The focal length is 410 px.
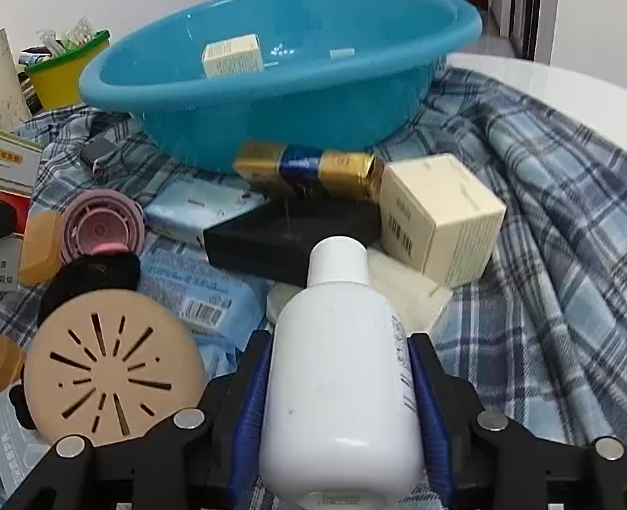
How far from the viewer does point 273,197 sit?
0.246m

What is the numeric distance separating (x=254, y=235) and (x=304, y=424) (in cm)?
11.6

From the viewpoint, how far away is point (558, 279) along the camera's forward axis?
6.80 inches

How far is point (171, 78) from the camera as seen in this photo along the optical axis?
0.388 m

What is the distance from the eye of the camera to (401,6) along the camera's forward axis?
349 millimetres

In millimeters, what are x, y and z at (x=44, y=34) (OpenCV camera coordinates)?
(-389, -307, 421)

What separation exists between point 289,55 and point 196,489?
1.518 ft

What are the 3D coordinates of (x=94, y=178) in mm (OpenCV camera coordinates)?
(-197, -67, 322)

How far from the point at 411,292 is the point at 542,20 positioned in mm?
1712

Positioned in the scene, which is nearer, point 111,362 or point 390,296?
point 111,362

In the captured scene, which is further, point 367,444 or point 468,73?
point 468,73

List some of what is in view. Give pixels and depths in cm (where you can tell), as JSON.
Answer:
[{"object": "blue basin", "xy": [286, 94]}, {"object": "white bottle", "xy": [341, 371], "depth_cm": 8.9}]

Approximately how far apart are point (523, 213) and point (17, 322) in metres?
0.334

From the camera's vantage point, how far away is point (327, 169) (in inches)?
8.07

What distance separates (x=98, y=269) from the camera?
177 mm

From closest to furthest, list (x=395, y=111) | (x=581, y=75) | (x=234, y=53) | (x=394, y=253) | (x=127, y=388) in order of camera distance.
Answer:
1. (x=127, y=388)
2. (x=394, y=253)
3. (x=395, y=111)
4. (x=234, y=53)
5. (x=581, y=75)

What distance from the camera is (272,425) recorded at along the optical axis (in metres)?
0.085

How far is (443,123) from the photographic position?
30.0 centimetres
